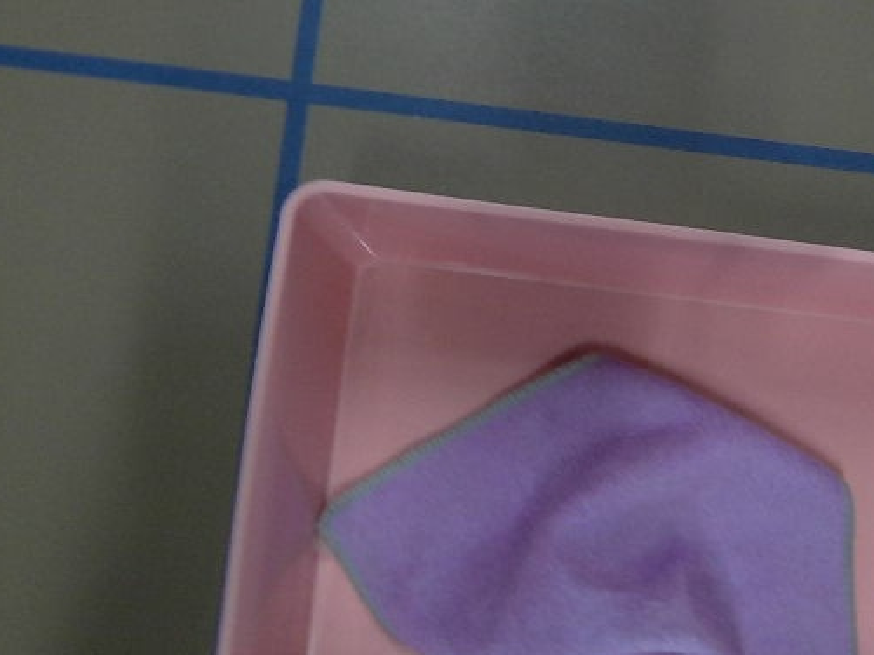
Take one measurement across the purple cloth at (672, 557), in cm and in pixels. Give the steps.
Actual span: about 22.8 cm
Edges: (388, 461), (853, 618)
Span in pixels = sqrt((853 - 388)^2 + (618 - 461)^2) = 491 px
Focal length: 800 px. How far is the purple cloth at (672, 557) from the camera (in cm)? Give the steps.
Distance from the camera = focal length * actual span / span in pixels = 800 * 22.8 / 491 = 37.1 cm
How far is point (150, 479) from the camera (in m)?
0.367
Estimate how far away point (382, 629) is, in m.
0.365
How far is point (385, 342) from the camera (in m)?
0.377
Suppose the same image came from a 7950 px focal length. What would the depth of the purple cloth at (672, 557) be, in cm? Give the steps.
Distance from the camera = focal length * actual span / span in pixels = 7950 * 22.8 / 491 = 369.2 cm
